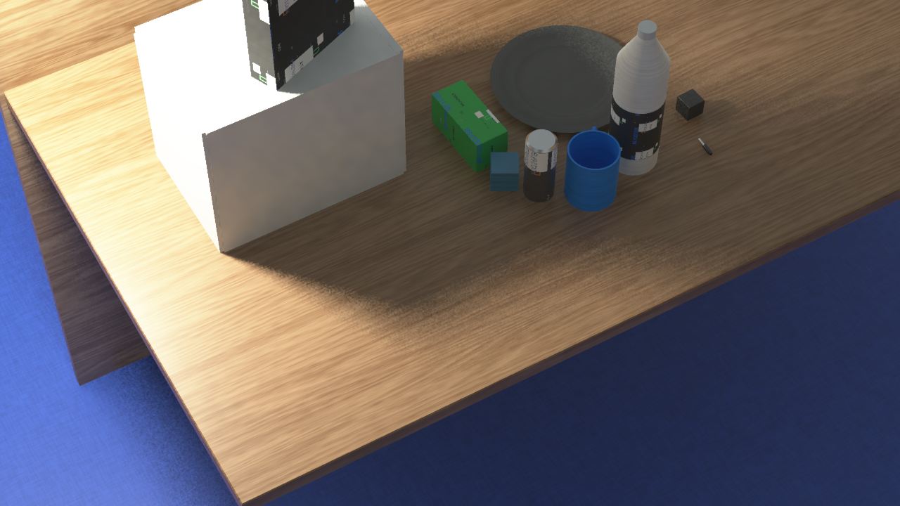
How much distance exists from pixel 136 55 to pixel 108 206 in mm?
356

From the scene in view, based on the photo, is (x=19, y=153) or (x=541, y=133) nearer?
(x=541, y=133)

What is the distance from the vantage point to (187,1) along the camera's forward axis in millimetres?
3302

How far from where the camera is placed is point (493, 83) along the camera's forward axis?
10.575 feet

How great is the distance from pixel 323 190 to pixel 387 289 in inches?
8.19

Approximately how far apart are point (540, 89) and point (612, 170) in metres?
0.299

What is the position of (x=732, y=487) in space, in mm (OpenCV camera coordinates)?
(588, 488, 3793)

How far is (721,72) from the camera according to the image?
3.261 m

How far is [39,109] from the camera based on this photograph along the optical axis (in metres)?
3.202

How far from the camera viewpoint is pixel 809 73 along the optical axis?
3260mm

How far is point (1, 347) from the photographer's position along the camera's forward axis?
4.009 metres

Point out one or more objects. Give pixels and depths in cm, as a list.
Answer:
- can [540,165]: 299.1 cm
- plate [557,78]: 324.5 cm

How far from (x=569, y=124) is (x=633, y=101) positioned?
0.219m

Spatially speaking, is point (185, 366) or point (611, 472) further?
point (611, 472)

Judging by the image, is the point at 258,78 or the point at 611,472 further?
the point at 611,472

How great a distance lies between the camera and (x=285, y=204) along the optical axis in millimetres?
2999

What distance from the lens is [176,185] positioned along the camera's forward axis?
10.150 feet

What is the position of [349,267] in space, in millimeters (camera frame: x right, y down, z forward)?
(-164, 24, 2985)
